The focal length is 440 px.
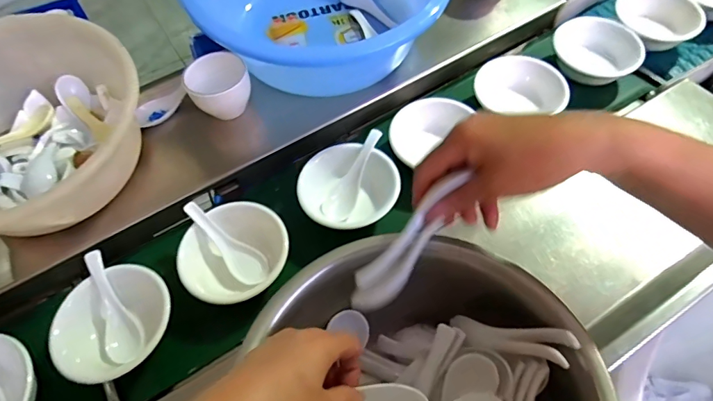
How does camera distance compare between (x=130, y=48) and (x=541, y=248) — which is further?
(x=130, y=48)

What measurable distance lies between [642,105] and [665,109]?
0.088ft

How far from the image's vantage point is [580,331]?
1.005 ft

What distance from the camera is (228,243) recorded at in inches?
19.07

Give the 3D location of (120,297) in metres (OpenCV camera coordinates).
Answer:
(-0.243, 0.100, 0.454)

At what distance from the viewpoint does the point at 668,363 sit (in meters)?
1.126

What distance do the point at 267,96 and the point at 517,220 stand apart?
0.375m

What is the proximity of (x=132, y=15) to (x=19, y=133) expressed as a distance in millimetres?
1999

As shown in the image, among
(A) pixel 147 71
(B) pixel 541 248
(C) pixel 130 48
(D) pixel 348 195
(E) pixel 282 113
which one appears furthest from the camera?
(C) pixel 130 48

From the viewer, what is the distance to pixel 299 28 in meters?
0.625

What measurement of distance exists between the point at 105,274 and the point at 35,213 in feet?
0.294

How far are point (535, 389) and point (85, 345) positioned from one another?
419 millimetres

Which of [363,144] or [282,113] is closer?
[363,144]

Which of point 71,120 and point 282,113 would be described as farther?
point 282,113

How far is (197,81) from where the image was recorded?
1.730 feet

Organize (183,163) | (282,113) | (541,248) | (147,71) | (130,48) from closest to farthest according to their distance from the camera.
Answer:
(541,248), (183,163), (282,113), (147,71), (130,48)

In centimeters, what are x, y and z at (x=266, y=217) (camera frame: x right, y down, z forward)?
(-9.9, 1.9, 48.7)

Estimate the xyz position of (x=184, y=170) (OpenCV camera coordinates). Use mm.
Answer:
(-225, -39, 577)

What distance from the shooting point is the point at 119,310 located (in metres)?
0.453

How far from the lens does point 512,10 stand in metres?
0.665

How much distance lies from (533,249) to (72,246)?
1.677 ft

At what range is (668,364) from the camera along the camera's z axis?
112.5 centimetres

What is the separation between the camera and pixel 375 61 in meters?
0.588
